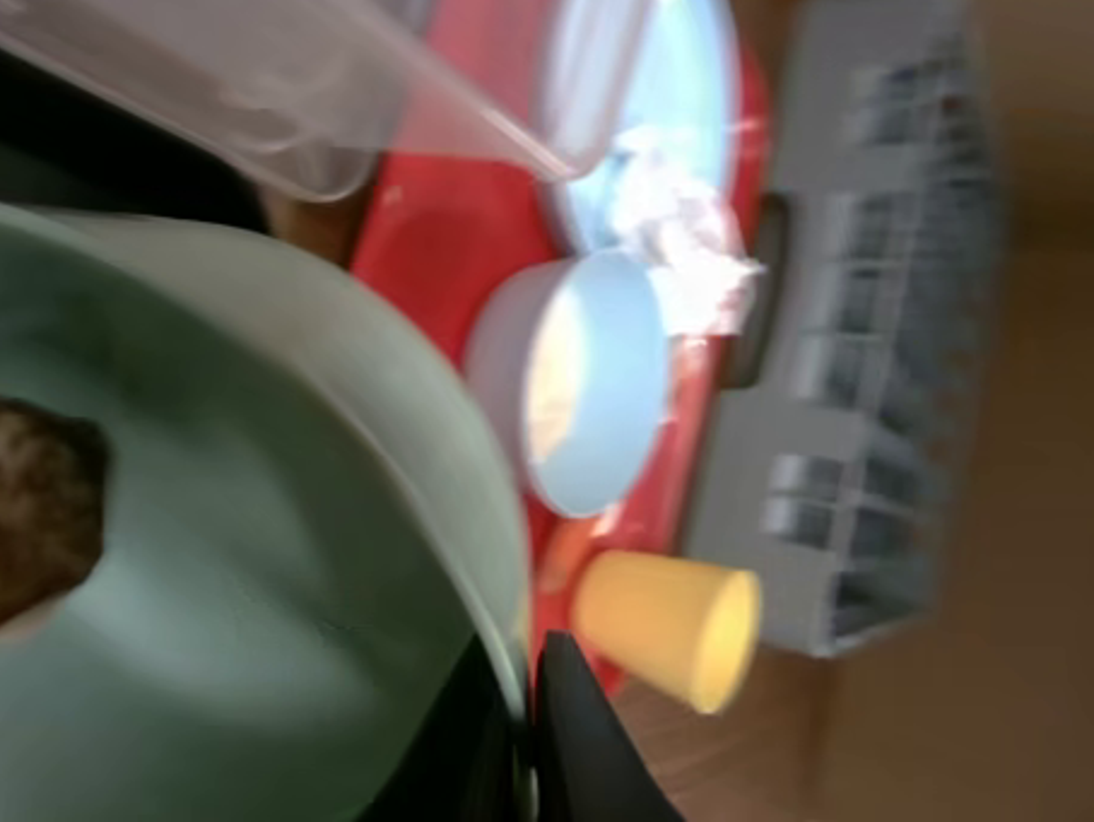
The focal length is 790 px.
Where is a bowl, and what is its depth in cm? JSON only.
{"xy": [567, 341], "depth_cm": 35.5}
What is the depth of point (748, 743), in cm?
73.9
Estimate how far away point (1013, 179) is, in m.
0.80
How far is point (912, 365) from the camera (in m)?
0.69
